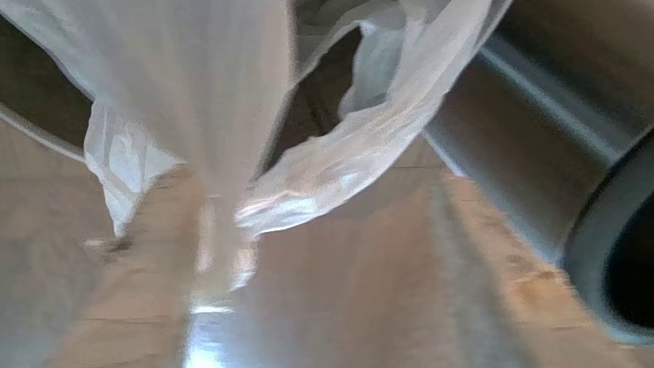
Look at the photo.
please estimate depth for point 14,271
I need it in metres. 0.581
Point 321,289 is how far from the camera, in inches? 28.9
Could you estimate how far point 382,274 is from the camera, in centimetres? 74.8
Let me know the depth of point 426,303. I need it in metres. 0.813
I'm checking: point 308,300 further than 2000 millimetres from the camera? No
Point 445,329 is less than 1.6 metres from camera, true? Yes
